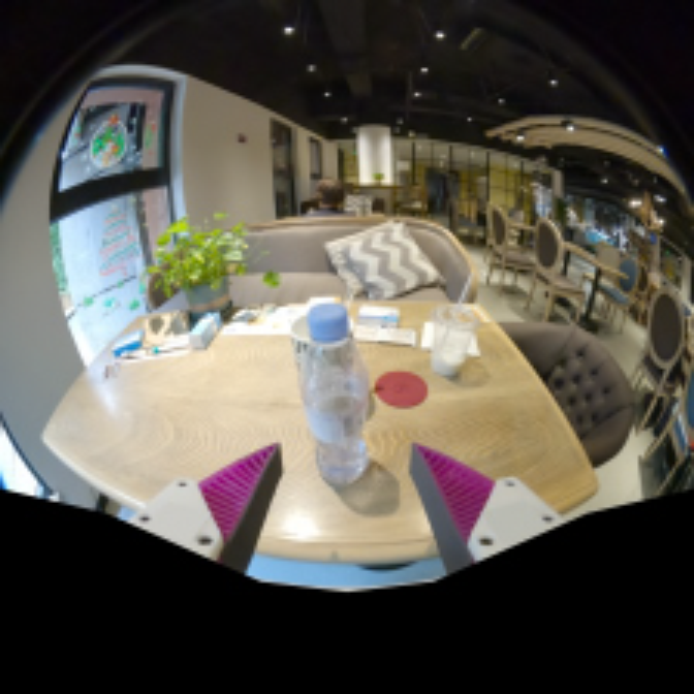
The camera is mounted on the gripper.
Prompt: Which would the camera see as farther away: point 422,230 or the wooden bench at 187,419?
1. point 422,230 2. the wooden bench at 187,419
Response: 1.

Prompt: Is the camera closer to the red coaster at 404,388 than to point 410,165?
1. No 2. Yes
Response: 2.

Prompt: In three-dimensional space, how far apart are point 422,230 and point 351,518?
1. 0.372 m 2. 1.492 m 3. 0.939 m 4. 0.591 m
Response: 2.

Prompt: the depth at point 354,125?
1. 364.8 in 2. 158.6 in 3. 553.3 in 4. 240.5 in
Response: 2.

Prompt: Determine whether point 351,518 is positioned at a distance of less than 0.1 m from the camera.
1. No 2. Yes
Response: 1.

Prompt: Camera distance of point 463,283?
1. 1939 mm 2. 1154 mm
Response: 2.

